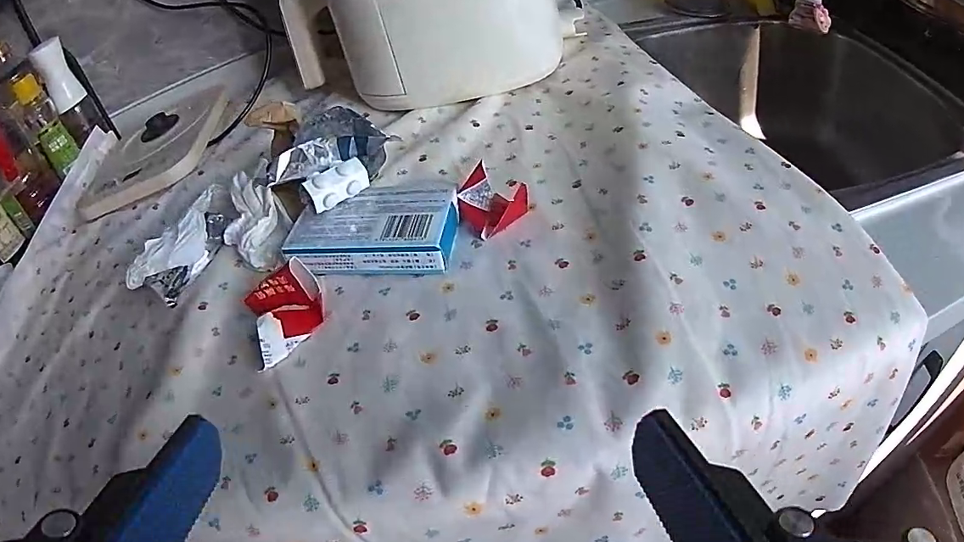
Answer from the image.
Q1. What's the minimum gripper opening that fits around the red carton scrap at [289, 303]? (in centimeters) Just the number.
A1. 4.6

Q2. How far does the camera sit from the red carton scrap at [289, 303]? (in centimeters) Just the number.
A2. 30.4

